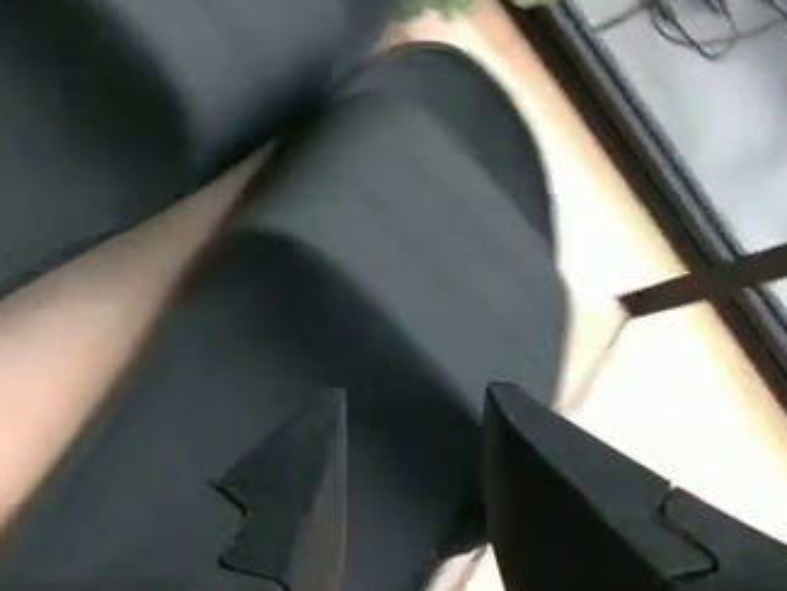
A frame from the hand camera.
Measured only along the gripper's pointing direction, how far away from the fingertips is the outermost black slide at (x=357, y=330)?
2.2 in
